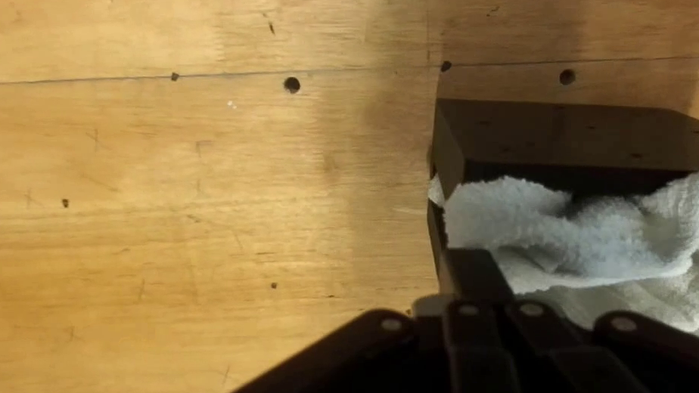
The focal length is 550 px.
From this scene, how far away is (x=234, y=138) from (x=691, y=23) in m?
0.270

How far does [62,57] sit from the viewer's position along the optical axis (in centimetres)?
33.5

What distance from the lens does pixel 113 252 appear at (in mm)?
377

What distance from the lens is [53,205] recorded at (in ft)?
1.210

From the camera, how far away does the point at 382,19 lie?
315 millimetres

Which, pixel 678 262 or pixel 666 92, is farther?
pixel 666 92

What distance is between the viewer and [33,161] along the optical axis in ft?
1.178

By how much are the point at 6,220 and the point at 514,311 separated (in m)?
0.363

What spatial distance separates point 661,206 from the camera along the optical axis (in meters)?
0.190

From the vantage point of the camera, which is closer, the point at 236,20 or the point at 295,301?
the point at 236,20

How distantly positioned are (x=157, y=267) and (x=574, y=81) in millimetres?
290

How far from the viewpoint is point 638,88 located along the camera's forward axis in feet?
1.040

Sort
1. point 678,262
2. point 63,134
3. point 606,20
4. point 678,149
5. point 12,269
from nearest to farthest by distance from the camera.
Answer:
point 678,262 < point 678,149 < point 606,20 < point 63,134 < point 12,269

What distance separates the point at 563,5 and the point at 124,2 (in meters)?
0.246

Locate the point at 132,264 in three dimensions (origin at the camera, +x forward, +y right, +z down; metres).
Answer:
(0.379, -0.146, 0.046)

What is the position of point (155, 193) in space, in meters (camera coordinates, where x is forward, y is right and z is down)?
(0.361, -0.124, -0.002)

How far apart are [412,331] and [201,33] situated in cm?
25.8

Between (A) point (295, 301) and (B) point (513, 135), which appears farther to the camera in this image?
(A) point (295, 301)

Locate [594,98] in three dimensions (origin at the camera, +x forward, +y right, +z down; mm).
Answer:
(321, 143, -57)

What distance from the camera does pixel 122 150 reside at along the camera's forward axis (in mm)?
353

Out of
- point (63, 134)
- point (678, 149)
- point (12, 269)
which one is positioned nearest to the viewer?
point (678, 149)

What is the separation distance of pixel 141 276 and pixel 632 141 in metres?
0.311

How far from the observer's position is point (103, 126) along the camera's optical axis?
1.142ft
